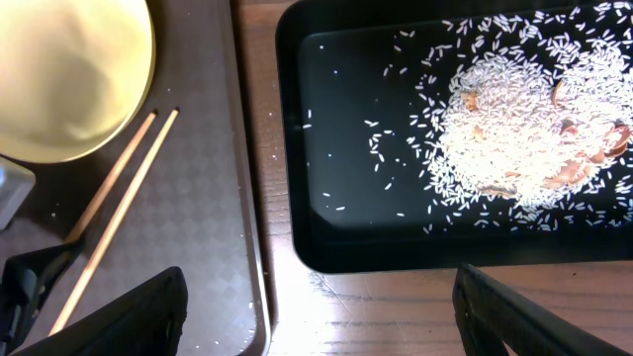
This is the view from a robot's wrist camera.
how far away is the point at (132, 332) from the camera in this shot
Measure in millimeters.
74
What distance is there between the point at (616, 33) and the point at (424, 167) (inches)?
6.5
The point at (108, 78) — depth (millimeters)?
261
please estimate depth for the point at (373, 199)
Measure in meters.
0.257
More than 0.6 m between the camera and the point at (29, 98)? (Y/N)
N.
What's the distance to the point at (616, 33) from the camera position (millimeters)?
232
